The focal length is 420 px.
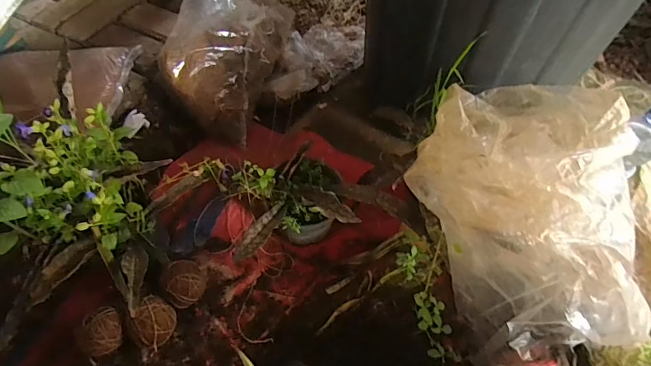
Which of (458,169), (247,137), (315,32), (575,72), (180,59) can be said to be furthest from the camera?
(315,32)

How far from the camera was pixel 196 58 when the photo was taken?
80.0 centimetres

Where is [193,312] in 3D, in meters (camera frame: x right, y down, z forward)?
(-0.211, 0.205, 0.651)

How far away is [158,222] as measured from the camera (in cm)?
73.9

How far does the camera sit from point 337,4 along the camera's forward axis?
1140mm

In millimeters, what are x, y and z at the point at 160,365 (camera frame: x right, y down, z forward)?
(-247, 271, 608)

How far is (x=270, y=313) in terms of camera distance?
0.667 m

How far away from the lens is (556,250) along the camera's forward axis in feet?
1.567

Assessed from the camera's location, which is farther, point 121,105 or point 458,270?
point 121,105

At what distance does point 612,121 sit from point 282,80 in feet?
1.911

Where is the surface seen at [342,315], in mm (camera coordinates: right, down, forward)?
(23, 205, 669)

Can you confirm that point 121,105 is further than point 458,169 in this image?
Yes

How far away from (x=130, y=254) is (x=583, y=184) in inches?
21.72

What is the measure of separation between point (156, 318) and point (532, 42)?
655 millimetres

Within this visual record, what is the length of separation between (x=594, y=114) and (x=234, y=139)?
593 mm

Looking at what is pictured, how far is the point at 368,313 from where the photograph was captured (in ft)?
2.208

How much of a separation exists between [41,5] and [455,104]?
1.134 meters

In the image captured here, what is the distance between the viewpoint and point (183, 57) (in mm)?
791

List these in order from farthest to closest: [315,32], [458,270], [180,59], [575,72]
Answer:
[315,32]
[180,59]
[575,72]
[458,270]

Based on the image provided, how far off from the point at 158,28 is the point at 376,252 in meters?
0.769

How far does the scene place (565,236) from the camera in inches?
18.60

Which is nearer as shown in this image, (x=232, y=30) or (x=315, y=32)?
(x=232, y=30)

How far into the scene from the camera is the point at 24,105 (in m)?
0.754
